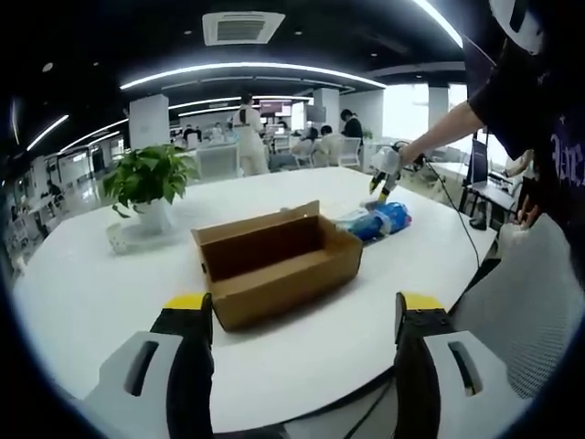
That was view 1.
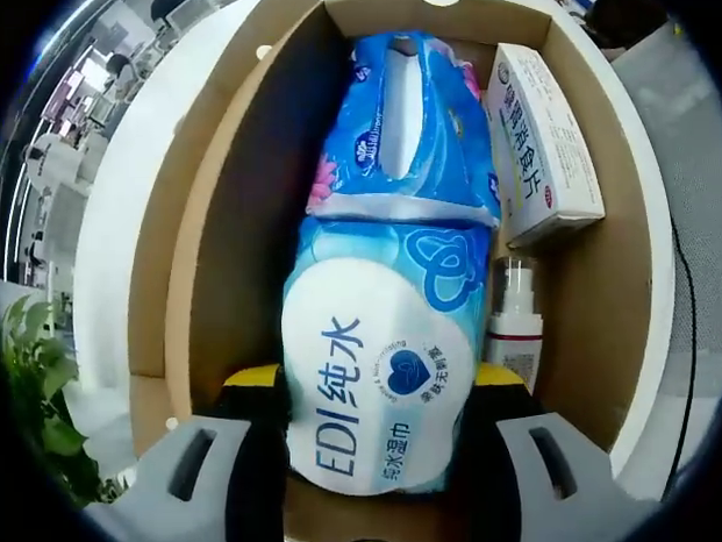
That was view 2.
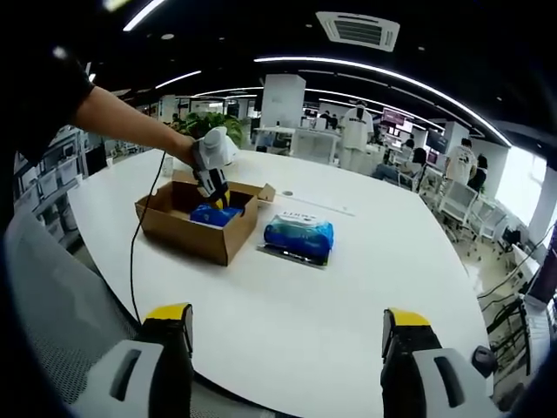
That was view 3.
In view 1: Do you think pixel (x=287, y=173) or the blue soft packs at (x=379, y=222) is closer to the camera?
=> The blue soft packs at (x=379, y=222)
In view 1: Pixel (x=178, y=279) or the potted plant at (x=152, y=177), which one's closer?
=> Pixel (x=178, y=279)
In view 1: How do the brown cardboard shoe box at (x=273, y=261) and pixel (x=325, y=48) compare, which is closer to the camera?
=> The brown cardboard shoe box at (x=273, y=261)
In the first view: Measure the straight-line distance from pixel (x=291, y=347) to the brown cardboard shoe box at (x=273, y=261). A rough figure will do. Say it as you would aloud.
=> Twenty-two centimetres
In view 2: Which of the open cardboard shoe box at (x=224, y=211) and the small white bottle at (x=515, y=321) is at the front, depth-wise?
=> The open cardboard shoe box
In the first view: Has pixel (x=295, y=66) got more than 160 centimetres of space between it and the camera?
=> Yep
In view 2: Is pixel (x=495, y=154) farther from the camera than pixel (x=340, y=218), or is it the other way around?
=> Pixel (x=495, y=154)
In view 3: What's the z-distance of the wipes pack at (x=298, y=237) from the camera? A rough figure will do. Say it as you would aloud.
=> Thirty-eight centimetres
